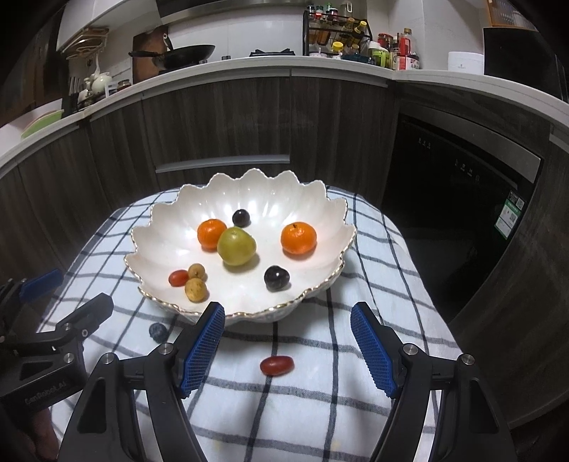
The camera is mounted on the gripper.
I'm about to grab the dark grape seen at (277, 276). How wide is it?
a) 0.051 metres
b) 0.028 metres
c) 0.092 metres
b
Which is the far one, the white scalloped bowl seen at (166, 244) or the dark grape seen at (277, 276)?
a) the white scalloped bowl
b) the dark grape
a
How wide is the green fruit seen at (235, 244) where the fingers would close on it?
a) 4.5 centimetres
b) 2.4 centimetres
a
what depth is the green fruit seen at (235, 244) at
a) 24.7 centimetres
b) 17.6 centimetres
a
